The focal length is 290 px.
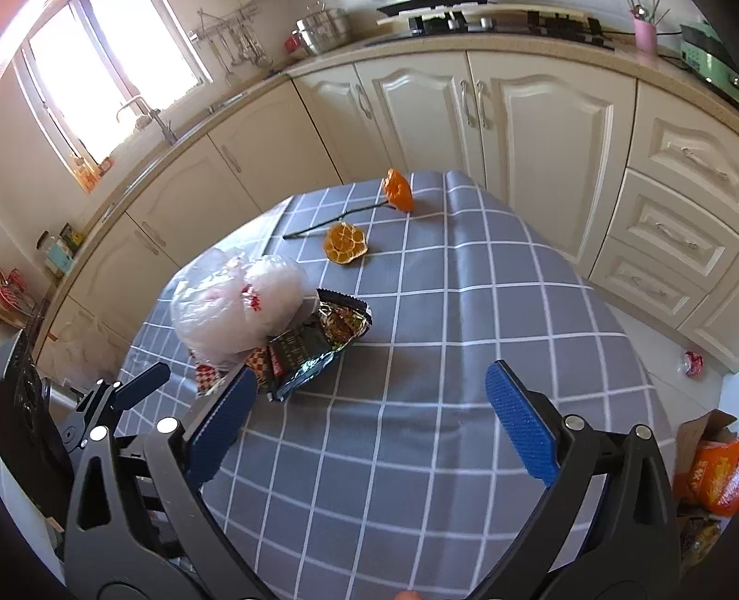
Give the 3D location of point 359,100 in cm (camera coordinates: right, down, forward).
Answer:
(-4.4, -65.5, 86.3)

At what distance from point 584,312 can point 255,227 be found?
0.340m

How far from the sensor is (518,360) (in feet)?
0.473

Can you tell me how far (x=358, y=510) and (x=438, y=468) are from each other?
0.052m

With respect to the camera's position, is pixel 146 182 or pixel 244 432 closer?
pixel 244 432

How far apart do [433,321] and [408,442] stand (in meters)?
0.077

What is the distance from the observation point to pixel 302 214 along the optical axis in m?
0.300

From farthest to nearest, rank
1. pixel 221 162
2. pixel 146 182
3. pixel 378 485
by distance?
pixel 221 162
pixel 146 182
pixel 378 485

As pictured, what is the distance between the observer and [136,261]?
83.1 centimetres

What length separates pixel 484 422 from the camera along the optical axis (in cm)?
13.2

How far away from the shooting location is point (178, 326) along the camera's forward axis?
187 mm

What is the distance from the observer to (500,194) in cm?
79.3

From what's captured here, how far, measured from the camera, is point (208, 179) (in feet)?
3.060

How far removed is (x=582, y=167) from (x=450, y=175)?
1.734 ft

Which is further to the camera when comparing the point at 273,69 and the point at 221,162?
the point at 273,69

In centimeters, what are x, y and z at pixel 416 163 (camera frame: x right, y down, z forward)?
(16.3, -43.7, 95.0)

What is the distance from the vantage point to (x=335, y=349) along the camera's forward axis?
0.179 meters

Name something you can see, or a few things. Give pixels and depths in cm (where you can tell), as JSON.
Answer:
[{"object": "can", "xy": [693, 363]}, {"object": "orange box", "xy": [711, 470]}, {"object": "wrapper", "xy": [319, 346], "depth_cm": 18.2}, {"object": "bag", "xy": [235, 309], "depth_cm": 19.4}]
